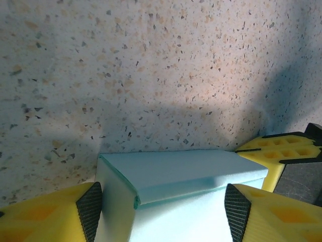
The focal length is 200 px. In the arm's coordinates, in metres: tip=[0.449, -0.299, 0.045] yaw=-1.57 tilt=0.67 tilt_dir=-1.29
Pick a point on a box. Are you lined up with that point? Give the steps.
Box: at (186, 169)
Going straight down, the gripper lands at: (163, 193)
Gap right in the picture ≈ 0.016 m
Gap up in the picture ≈ 0.006 m
Picture right, in the arm's axes = (cos(yaw), sin(yaw)) = (cos(-1.57), sin(-1.57)) = (0.001, -1.000)
Picture up, in the arm's axes = (-sin(yaw), cos(yaw)) = (1.000, 0.001)
Move = gap right * picture right + gap up * picture up = 0.016 * (0.001, -1.000) + 0.006 * (1.000, 0.001) = (0.006, -0.016) m
Goal = tip + move = (0.449, -0.299) + (0.006, -0.016) = (0.455, -0.315) m
Length of the move = sqrt(0.006^2 + (-0.016)^2) = 0.017 m
Lined up (within 0.02 m)? 0.017 < 0.02, so yes
